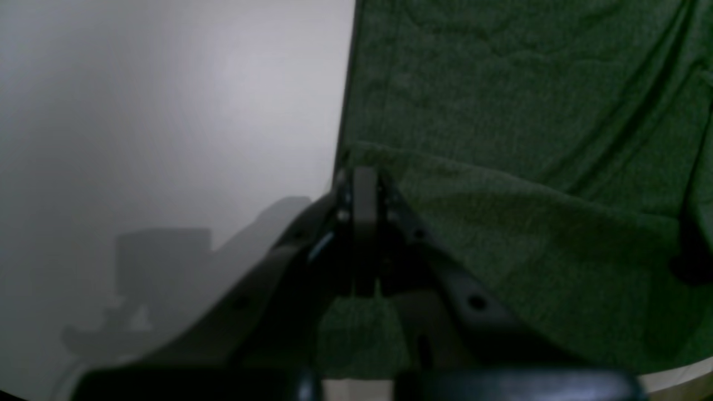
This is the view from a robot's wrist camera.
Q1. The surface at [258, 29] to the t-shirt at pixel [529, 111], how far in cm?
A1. ~16.1cm

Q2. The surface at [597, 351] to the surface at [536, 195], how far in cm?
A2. ~12.5cm

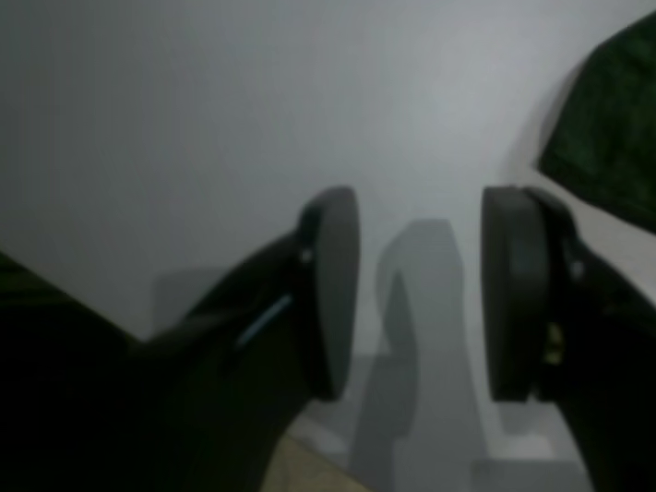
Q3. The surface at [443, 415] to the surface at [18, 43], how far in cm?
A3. ~19.9cm

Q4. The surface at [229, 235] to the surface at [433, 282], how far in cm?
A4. ~7.1cm

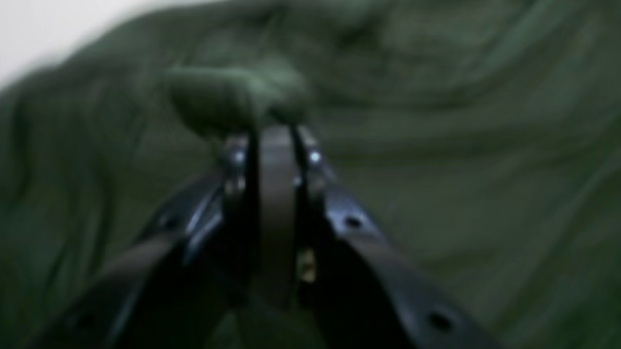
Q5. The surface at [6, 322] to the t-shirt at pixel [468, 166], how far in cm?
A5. ~34.3cm

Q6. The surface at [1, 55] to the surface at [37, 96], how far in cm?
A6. ~6.2cm

